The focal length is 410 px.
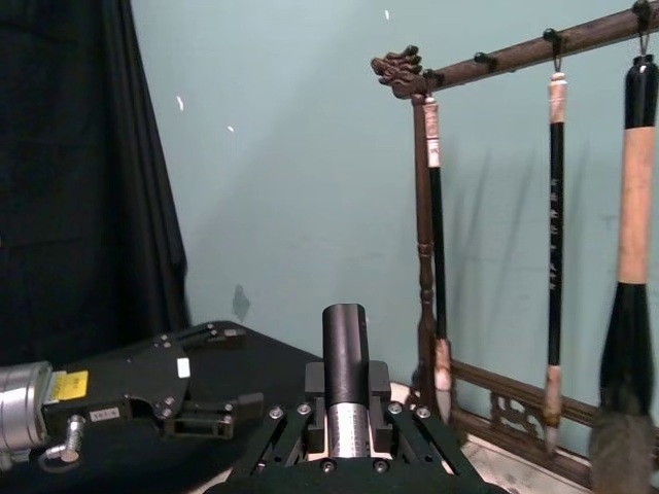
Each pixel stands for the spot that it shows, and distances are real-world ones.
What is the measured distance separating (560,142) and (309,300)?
0.447 m

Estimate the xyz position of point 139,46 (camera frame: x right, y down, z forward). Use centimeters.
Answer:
(-41.5, -44.5, 89.0)

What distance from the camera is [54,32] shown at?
2.549ft

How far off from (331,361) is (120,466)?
37.4cm

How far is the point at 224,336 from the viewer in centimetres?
36.6

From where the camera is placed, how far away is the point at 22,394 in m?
0.264

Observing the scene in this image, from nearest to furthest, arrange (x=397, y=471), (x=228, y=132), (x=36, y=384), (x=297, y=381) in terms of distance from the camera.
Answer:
(x=397, y=471)
(x=36, y=384)
(x=297, y=381)
(x=228, y=132)

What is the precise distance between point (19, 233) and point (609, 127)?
90.6cm

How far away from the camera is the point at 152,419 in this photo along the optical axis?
0.290 metres

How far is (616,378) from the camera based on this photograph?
22.4 centimetres

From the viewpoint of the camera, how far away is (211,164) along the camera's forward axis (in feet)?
2.505

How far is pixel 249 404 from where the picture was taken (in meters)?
0.300

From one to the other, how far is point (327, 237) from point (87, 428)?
368 mm

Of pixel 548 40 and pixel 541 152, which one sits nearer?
pixel 548 40

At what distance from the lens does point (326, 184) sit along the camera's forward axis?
560 millimetres

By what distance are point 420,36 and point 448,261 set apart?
24.0 cm

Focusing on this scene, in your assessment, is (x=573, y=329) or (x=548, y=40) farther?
(x=573, y=329)

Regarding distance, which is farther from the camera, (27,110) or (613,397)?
(27,110)

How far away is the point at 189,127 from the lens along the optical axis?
79.8 centimetres

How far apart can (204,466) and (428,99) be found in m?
0.391

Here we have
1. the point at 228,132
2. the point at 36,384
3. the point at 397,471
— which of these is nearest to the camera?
the point at 397,471

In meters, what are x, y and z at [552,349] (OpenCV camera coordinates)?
(0.146, 0.066, 0.262)

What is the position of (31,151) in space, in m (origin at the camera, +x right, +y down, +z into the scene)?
(-0.557, -0.180, 0.757)
